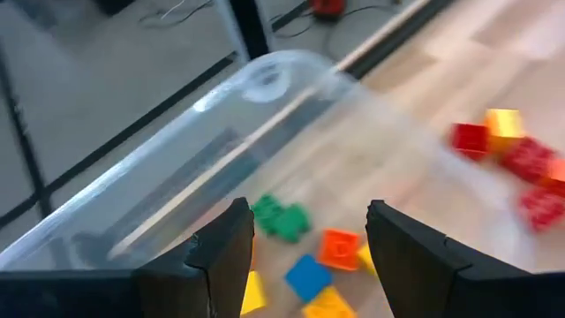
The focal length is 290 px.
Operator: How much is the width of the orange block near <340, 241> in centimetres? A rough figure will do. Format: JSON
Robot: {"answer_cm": 3}
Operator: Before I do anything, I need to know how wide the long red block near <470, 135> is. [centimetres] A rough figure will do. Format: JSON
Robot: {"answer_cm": 3}
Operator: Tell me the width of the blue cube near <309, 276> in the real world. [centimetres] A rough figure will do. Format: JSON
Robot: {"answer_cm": 3}
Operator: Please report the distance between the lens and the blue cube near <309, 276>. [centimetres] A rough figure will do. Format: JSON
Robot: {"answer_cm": 25}
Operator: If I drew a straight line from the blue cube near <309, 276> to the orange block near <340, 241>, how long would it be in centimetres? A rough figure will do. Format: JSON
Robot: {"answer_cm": 4}
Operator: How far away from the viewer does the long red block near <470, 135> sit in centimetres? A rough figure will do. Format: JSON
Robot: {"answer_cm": 28}
